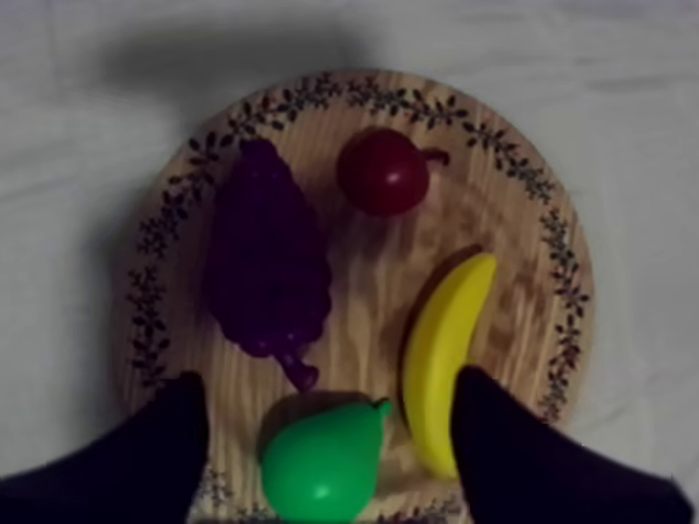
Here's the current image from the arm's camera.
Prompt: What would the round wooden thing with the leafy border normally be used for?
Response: It is normally used for serving or displaying food.

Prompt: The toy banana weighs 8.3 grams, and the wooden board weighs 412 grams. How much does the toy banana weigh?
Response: The toy banana weighs 8.3 grams.

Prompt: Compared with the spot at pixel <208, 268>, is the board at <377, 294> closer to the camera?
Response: no

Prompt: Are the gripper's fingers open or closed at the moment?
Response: The gripper is open, with its fingers spread apart.

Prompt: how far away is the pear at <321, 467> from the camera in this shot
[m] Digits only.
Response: 0.26

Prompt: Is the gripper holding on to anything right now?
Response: It doesn't appear to be holding anything

